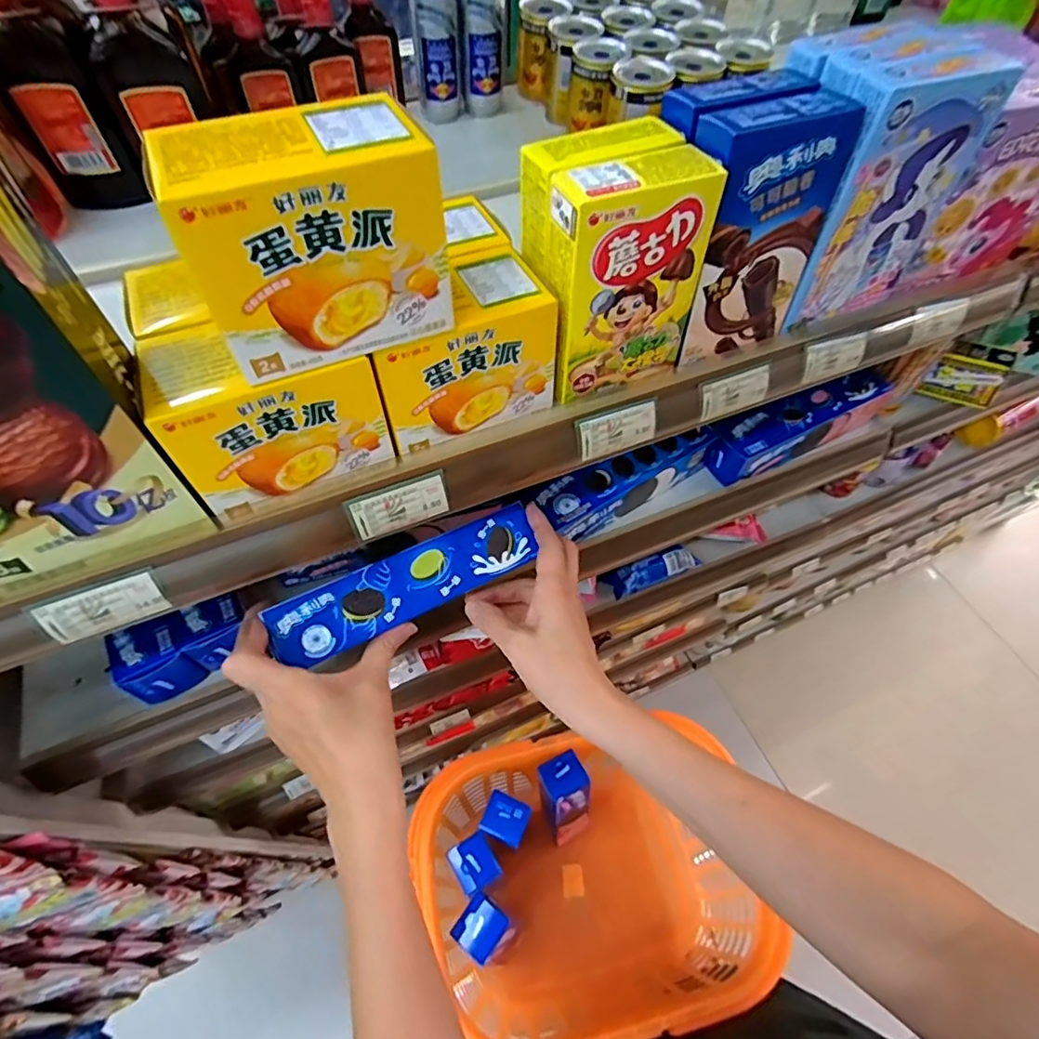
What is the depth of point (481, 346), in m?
0.31
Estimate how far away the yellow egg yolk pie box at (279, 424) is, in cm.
31.3
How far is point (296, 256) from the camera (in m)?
0.23
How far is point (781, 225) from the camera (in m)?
0.33
